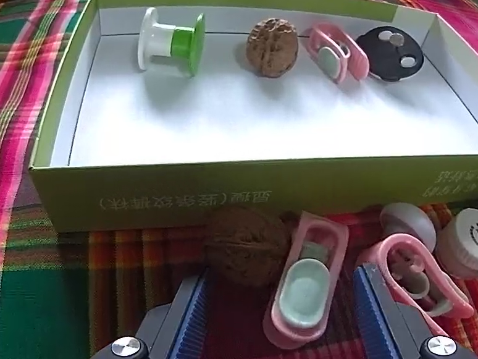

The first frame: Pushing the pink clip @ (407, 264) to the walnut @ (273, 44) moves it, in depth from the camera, farther
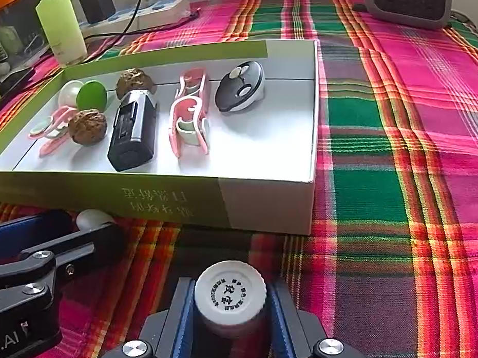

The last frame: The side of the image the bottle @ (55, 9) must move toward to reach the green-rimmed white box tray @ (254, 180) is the right.
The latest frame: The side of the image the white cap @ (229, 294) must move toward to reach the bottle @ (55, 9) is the left.
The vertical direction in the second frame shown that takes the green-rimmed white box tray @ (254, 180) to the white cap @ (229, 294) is down.
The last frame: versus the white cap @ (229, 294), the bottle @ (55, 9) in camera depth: farther
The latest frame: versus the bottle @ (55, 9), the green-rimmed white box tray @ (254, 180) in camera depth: closer
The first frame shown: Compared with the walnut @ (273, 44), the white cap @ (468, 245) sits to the right in the photo.
